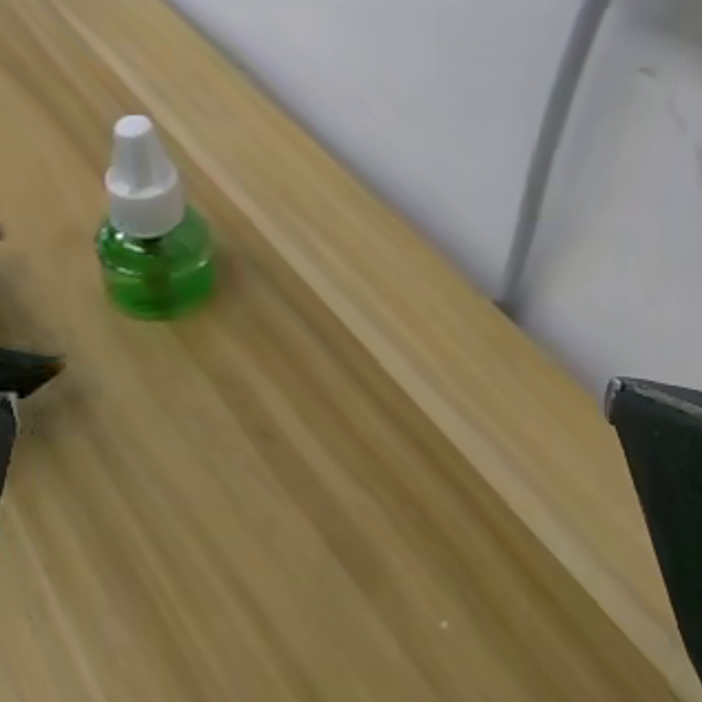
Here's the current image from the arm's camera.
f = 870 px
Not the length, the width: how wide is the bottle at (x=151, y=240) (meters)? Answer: 0.033
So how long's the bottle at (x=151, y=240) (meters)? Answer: 0.076
